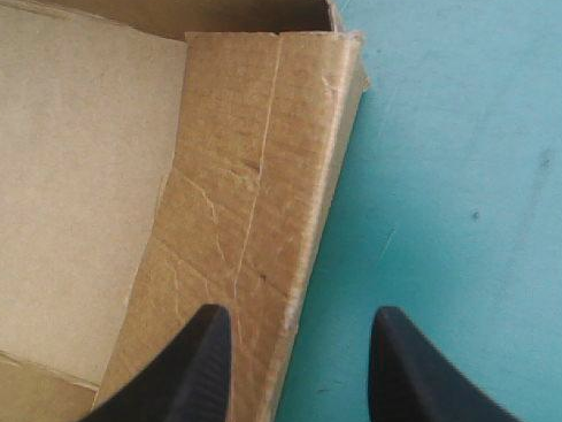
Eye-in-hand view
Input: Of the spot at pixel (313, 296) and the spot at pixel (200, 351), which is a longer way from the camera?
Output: The spot at pixel (313, 296)
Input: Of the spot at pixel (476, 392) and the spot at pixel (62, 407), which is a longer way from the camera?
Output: The spot at pixel (62, 407)
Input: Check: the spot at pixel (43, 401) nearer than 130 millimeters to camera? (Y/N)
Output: N
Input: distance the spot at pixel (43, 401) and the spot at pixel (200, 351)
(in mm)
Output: 206 millimeters
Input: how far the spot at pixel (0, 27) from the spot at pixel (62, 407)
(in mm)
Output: 181 millimeters
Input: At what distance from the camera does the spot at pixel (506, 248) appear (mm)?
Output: 250 millimeters
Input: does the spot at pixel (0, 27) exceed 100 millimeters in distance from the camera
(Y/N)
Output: Y
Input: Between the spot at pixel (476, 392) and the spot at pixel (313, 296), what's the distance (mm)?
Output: 181 millimeters
